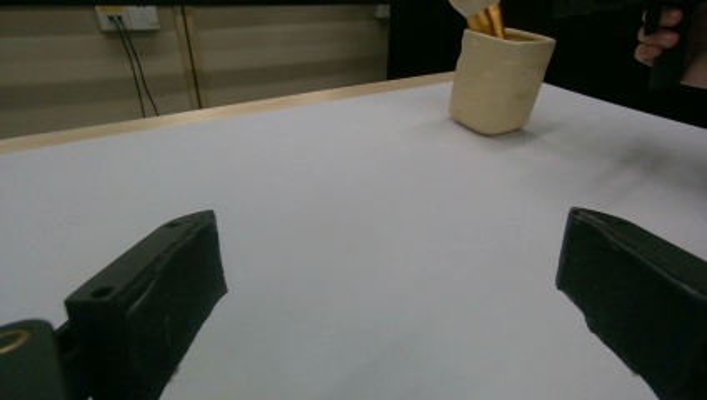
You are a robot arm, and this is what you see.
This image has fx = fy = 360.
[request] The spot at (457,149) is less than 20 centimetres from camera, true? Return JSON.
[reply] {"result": false}
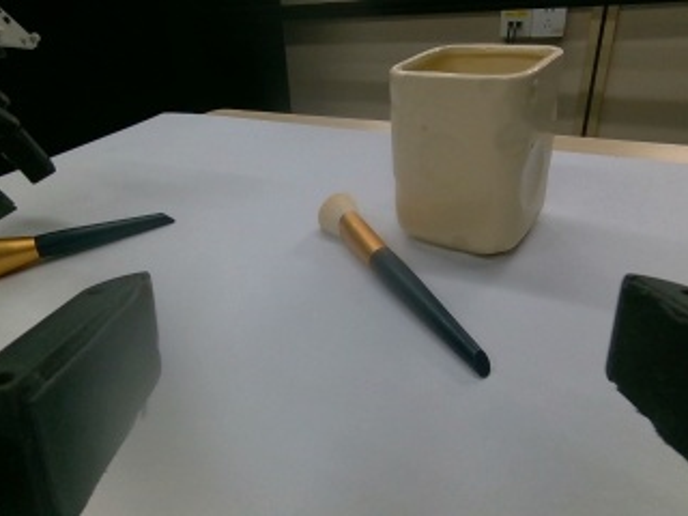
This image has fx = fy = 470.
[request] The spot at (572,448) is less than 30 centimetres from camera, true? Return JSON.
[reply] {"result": true}
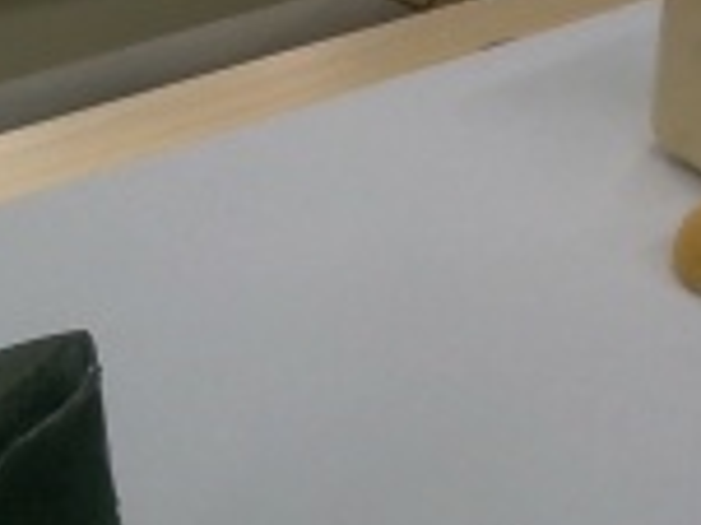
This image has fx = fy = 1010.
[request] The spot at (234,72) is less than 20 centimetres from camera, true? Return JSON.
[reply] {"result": false}
